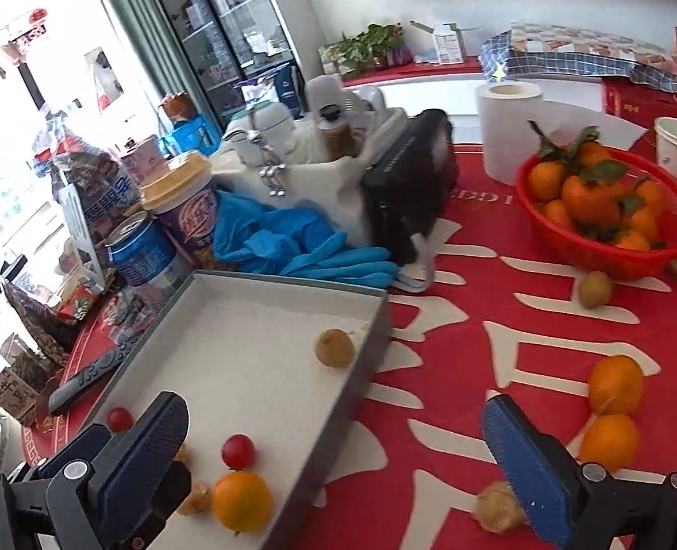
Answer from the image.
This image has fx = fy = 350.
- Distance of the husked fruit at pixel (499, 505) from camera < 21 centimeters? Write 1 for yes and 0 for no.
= 1
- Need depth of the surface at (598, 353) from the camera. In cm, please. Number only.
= 18.5
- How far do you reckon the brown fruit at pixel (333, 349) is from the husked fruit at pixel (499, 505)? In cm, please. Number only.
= 14.4
